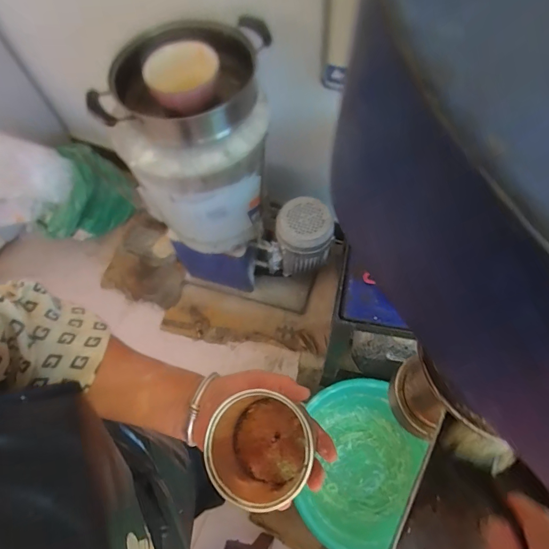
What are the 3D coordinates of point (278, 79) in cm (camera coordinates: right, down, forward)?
(1.0, -48.8, 96.4)

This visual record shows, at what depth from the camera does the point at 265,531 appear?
3.582 ft

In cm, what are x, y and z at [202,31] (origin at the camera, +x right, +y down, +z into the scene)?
(-14.6, -49.5, 78.7)

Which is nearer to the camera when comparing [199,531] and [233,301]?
[199,531]

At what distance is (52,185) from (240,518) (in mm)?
1377

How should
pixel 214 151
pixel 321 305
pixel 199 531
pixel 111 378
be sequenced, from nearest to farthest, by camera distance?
pixel 111 378
pixel 214 151
pixel 199 531
pixel 321 305

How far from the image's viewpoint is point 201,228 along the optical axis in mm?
1036

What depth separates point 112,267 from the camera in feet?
5.54

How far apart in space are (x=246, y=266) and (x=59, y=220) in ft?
2.52

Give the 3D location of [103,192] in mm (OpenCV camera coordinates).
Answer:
(-683, -328, 1539)

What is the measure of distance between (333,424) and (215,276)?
679 mm

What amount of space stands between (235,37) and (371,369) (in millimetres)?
904

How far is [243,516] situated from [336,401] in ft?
1.42

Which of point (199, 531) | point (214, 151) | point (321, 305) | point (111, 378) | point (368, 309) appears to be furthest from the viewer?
point (321, 305)

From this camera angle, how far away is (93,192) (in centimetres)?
153.2

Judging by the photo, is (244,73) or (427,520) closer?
(427,520)

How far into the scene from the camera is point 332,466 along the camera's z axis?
1.21 metres

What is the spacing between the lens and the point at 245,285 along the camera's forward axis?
4.743 ft

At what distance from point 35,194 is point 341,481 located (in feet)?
4.96

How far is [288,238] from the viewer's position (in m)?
1.14

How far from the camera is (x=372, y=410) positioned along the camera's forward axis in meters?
1.25

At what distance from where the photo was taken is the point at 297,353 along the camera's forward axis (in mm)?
1382

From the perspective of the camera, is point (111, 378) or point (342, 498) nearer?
point (111, 378)
